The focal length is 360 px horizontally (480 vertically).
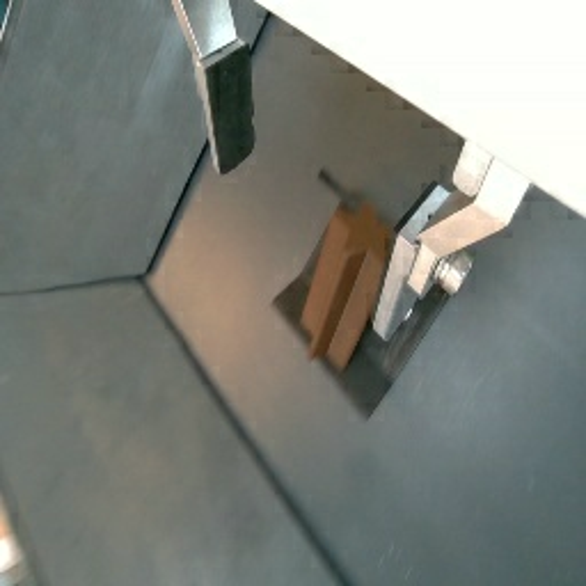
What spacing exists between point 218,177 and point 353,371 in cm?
23.1

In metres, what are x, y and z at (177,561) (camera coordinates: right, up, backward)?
(-0.103, -0.191, -0.335)

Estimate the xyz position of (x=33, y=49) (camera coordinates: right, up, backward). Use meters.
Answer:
(-0.261, 0.189, -0.366)

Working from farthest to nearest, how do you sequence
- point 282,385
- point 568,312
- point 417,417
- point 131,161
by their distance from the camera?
point 131,161
point 282,385
point 417,417
point 568,312

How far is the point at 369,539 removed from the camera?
0.338 meters

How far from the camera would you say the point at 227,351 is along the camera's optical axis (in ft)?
1.348

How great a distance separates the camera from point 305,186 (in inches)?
14.60

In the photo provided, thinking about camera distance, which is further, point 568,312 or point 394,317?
point 568,312

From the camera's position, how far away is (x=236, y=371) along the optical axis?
1.329 ft

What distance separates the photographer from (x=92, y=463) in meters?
0.366

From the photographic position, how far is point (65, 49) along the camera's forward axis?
0.369 meters

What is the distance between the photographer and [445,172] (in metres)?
0.313

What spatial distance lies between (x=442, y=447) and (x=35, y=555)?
1.245 ft

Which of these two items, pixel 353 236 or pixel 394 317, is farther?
pixel 353 236

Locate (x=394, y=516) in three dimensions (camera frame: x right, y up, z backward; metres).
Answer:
(0.100, -0.155, -0.328)

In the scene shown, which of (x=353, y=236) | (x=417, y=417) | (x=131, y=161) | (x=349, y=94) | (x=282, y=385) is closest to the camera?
(x=353, y=236)

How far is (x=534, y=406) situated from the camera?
282mm

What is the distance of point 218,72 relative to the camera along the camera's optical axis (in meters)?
0.142

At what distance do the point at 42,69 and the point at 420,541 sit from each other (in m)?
0.513

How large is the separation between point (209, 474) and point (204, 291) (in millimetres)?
154

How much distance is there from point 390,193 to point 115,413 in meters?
0.336

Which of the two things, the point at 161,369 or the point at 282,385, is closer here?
the point at 282,385

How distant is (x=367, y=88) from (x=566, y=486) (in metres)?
0.303
